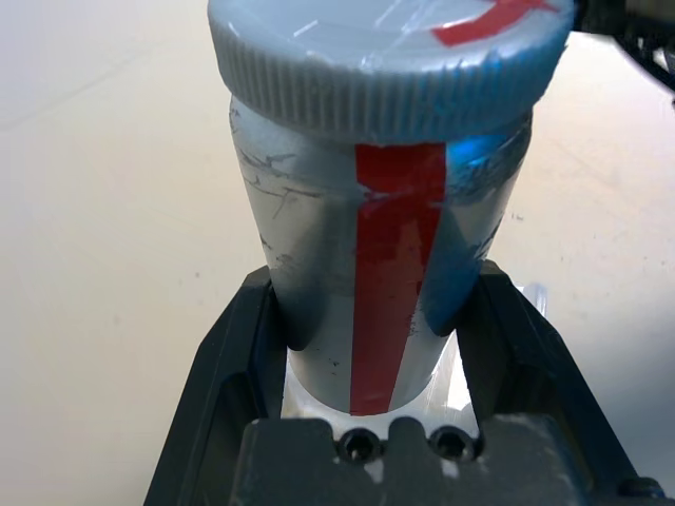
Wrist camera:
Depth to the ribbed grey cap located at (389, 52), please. Looks like 2.1 in.
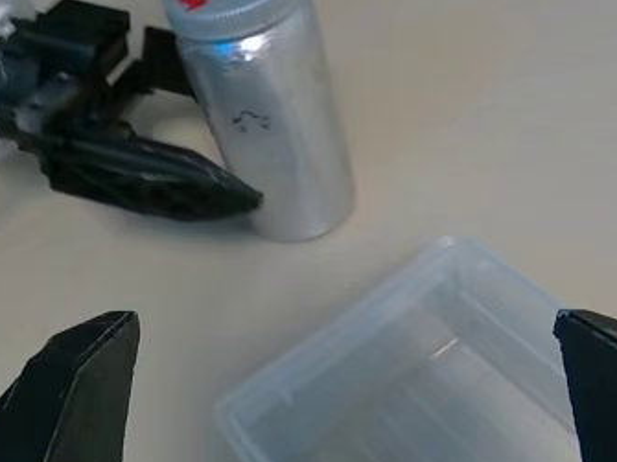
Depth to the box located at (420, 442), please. Looks like 9.3 in.
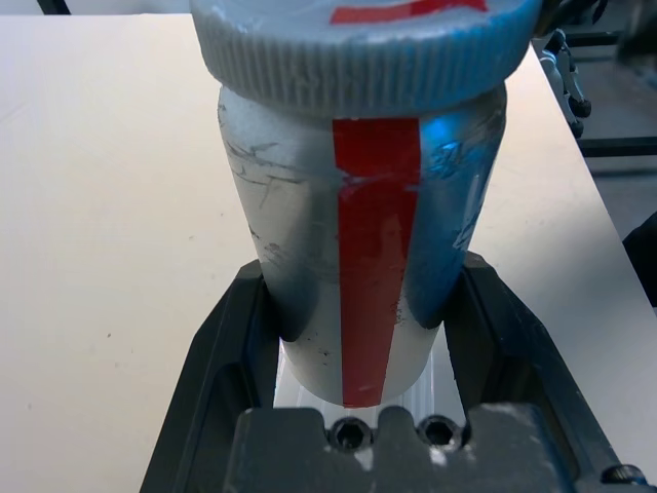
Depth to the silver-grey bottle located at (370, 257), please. Looks like 3.4 in.
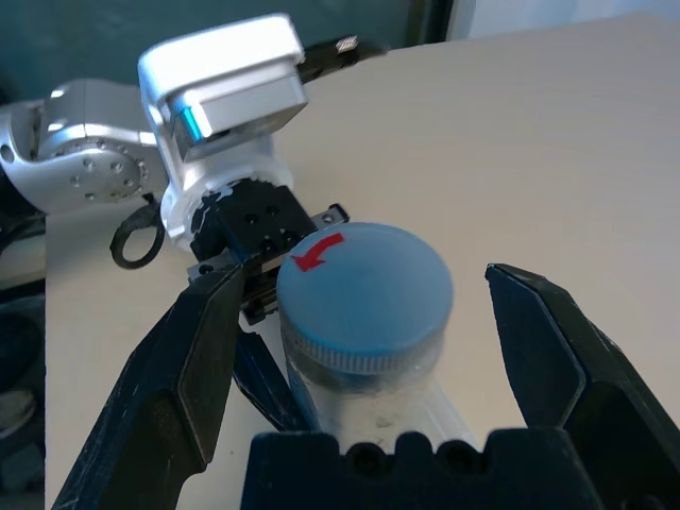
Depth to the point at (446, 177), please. Looks like 19.2 in.
